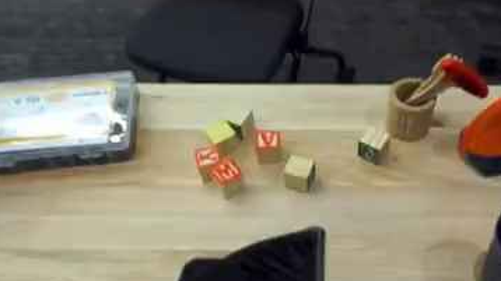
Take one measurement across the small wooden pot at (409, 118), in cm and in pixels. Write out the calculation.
True span ≈ 8.0 cm
Opposite edges: (408, 140), (413, 78)
Span in pixels = √((413 - 408)² + (140 - 78)²) = 62 px
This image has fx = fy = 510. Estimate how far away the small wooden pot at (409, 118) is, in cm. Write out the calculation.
Distance = focal length · true span / span in pixels = 510 · 8.0 / 62 = 65.8 cm
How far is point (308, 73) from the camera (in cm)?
200.2
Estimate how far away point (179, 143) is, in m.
0.669
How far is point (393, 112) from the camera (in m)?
0.644
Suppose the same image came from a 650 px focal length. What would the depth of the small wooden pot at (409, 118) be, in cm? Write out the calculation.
Distance = focal length · true span / span in pixels = 650 · 8.0 / 62 = 83.9 cm
